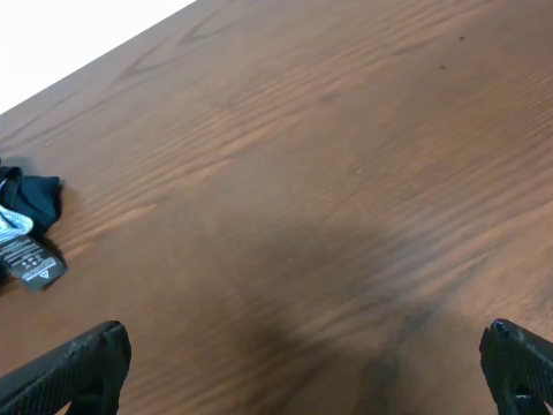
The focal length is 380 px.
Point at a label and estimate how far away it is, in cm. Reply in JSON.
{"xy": [33, 265], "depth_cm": 28.6}
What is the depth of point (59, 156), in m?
0.41
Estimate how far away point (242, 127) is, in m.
0.34
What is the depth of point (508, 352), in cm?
8.4
